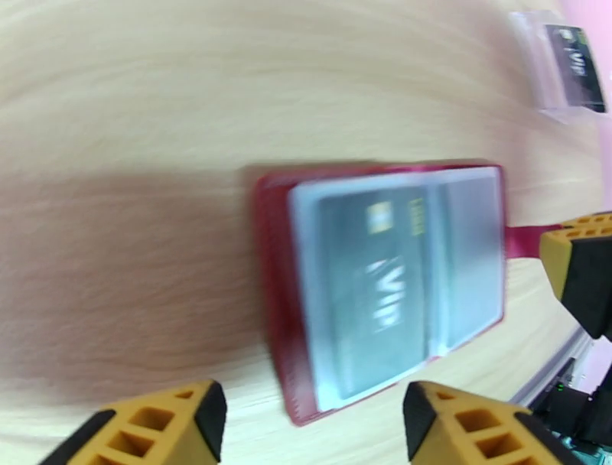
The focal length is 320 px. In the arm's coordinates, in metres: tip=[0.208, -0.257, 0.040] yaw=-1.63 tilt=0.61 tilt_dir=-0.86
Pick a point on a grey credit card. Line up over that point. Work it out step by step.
Grey credit card: at (372, 231)
Spot straight below the gripper: (279, 362)
Gap right in the image: about 0.037 m
Gap up in the image: about 0.049 m
Image right, in the arm's axes = (cos(yaw), sin(yaw)) = (cos(-1.63), sin(-1.63)) = (-0.059, -0.998)
Image up, in the arm's axes = (-sin(yaw), cos(yaw)) = (0.998, -0.059)
Move = gap right * image right + gap up * image up = 0.037 * (-0.059, -0.998) + 0.049 * (0.998, -0.059) = (0.047, -0.040) m
New position = tip + move = (0.208, -0.257) + (0.047, -0.040) = (0.255, -0.297) m
Length of the move = sqrt(0.047^2 + (-0.040)^2) = 0.062 m
Lined up before the move (within 0.02 m)? 0.062 >= 0.02, so no
